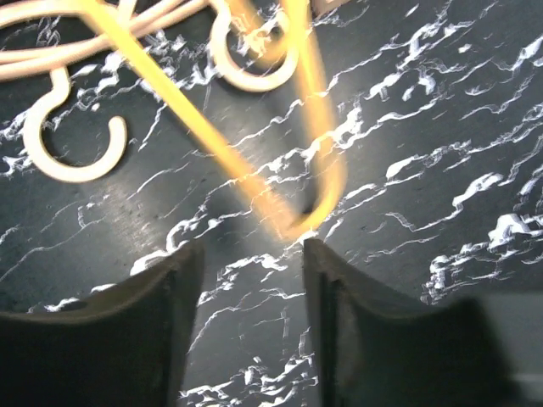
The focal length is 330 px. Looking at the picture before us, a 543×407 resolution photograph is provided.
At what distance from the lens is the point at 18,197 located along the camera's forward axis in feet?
0.797

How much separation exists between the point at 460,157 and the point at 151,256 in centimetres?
28.5

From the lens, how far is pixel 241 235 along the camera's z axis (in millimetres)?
275

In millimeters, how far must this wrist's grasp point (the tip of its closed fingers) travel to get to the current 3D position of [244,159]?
133

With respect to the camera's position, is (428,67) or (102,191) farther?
(428,67)

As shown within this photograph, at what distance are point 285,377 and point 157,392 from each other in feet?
0.729

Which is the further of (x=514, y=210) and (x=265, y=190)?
(x=514, y=210)

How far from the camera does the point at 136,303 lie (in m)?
0.083

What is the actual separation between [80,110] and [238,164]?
0.406ft

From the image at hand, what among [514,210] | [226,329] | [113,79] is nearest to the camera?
[113,79]

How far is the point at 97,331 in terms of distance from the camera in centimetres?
6.5

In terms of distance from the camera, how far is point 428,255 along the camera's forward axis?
1.012 ft

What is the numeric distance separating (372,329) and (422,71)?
0.285 meters

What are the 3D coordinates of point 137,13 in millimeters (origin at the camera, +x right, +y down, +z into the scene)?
(-98, -140, 241)

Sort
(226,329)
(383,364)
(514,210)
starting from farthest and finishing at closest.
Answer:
(514,210)
(226,329)
(383,364)

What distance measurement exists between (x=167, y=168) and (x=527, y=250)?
1.147 ft

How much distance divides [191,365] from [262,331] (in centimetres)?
6.6

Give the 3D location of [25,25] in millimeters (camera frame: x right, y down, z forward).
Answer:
(-174, -128, 233)

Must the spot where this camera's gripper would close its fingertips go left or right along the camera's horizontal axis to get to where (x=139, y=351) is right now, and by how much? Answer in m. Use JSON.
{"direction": "left", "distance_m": 0.026}

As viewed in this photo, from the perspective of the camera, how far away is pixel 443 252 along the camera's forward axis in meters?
0.311

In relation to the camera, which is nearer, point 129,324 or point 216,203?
point 129,324

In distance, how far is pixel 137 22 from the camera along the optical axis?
22.8 cm

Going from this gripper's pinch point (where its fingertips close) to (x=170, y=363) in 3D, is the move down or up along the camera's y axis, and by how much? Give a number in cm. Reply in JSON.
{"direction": "down", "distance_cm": 3.7}

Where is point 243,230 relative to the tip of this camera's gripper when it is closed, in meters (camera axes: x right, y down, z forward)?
(-0.015, 0.003, 0.126)

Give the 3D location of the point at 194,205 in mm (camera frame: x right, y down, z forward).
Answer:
(-62, -1, 266)

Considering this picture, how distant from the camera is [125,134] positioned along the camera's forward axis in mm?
246

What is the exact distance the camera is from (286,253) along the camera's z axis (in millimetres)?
284
